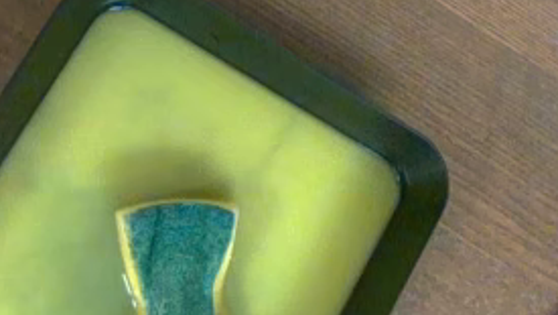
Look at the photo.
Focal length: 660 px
The spot at (522, 127) appears at a camera distance of 36.1 cm.
In this image, the depth of the spot at (463, 226) is roughly 34.6 cm.
The spot at (151, 214) appears at a camera distance of 28.0 cm.
A string stretched from the spot at (260, 179) to the spot at (524, 226) would measure 14.4 cm.
Between the spot at (187, 149) and the spot at (151, 214), the distance is 4.5 cm.
